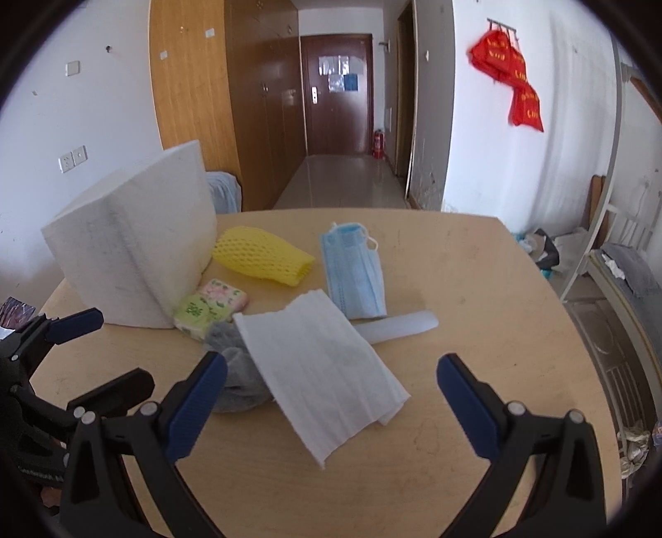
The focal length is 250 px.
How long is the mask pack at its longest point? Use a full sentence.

From one end to the other, the mask pack is roughly 8.6 centimeters.

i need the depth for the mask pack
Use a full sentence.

Seen from the camera, the mask pack lies at a depth of 21.6 centimeters.

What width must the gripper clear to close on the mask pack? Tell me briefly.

The breadth of the mask pack is about 5.0 centimeters.

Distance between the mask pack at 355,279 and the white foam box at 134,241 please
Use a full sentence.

As the crow flies, the mask pack at 355,279 to the white foam box at 134,241 is 19.7 centimeters.

